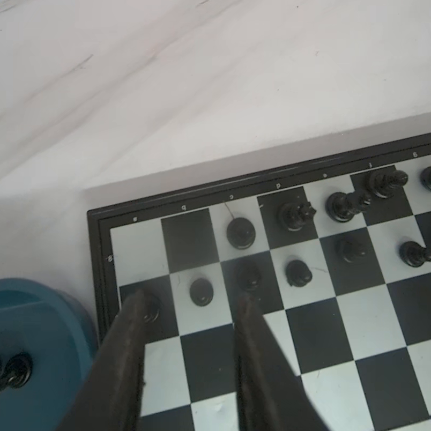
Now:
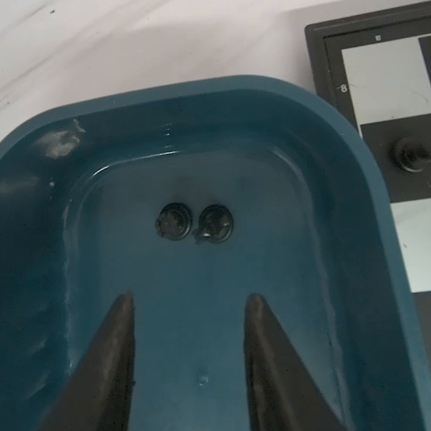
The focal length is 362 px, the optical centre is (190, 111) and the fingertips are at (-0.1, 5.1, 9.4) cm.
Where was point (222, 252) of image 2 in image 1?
[20, 395]
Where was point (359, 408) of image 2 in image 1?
out of view
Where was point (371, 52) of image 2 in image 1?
[130, 230]
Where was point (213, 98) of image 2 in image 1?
out of view
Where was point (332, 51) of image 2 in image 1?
[103, 230]
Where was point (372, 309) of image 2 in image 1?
out of view
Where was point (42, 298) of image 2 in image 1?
out of view
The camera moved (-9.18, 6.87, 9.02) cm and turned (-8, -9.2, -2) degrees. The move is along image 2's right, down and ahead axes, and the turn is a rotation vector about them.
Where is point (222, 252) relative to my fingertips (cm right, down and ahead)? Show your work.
Match in image 1: (20, 395)
Lens distortion: small
Without the rotation = (20, 395) rotated by (8, 9.2, 2) degrees = (90, 304)
Shift in x = 90 - 222 = -132 px
Pixels from centre = 90 - 190 = -100 px
Depth = (focal length * move right - pixels from centre * move ahead) / shift = (362 * (-9.18) - (-100) * 9.02) / (-132) = (-3323.16 - (-902)) / (-132) = -2421.16 / (-132) = 18.3 cm
Right of the camera ~ 1.6 cm
Down from the camera ~ 6.7 cm
Offset = (right, down, depth) - fingertips = (1.6, 6.7, 18.3) - (-0.1, 5.1, 9.4) = (1.7, 1.6, 8.9) cm
Would the fingertips close on that exact spot? no
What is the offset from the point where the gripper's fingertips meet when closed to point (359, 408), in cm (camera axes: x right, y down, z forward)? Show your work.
Match in image 1: out of view, so can't triangulate
Estimated depth ~ 16.0 cm
Right of the camera ~ 7.5 cm
Down from the camera ~ 12.3 cm
Offset = (right, down, depth) - fingertips = (7.5, 12.3, 16.0) - (-0.1, 5.1, 9.4) = (7.6, 7.2, 6.6) cm
Would the fingertips close on that exact spot? no
